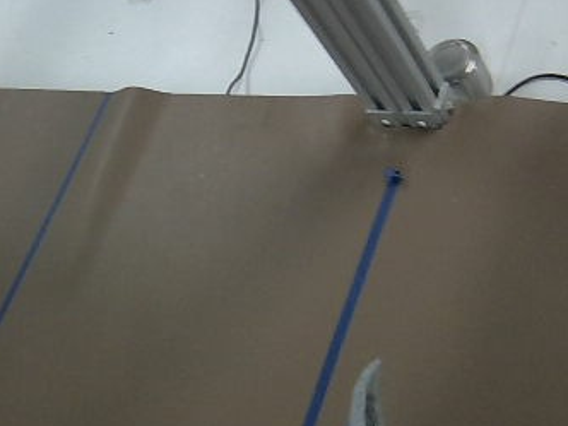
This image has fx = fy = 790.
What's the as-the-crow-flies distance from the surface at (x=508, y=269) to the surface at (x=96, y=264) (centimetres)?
40.9 centimetres.

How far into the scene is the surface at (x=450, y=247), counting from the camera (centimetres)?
60.1 centimetres.

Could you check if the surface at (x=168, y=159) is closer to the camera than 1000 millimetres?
Yes.

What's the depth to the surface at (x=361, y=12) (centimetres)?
55.1 centimetres.

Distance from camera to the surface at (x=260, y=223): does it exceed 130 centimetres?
No.

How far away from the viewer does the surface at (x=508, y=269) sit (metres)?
0.570 metres.

